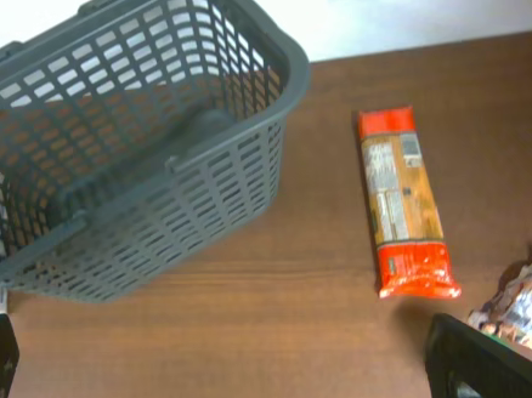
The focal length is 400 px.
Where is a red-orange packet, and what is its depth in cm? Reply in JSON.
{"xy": [416, 271], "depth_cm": 51.7}
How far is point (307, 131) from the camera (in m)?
0.686
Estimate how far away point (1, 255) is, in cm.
47.9
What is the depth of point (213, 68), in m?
0.632
